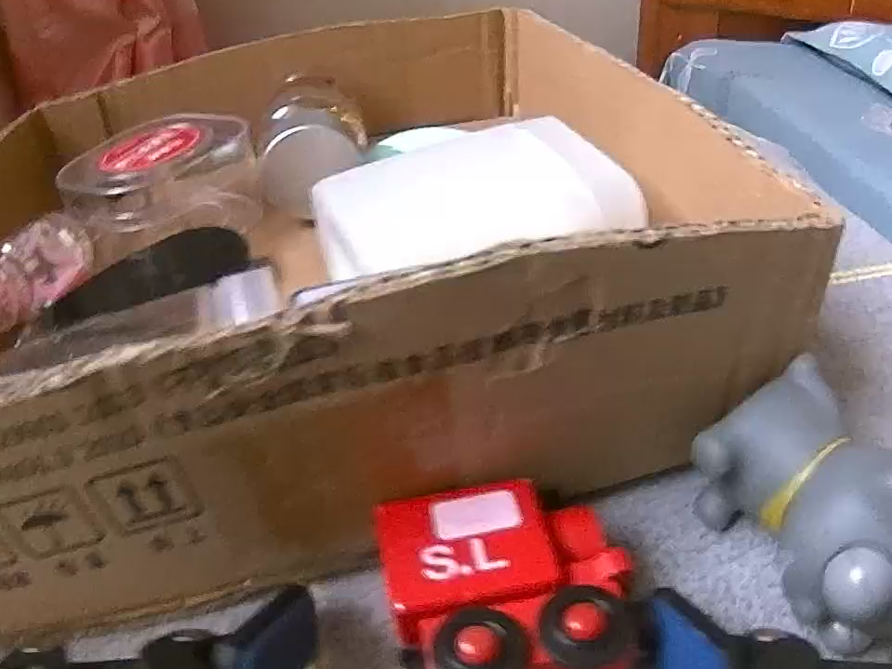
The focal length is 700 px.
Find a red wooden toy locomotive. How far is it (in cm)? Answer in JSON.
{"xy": [502, 593], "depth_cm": 13.2}
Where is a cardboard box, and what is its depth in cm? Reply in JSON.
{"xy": [146, 479], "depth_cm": 12.5}
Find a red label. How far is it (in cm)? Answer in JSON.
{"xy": [162, 143], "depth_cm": 23.7}
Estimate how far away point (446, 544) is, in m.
0.143
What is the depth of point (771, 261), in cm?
13.6
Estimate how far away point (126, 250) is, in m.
0.224
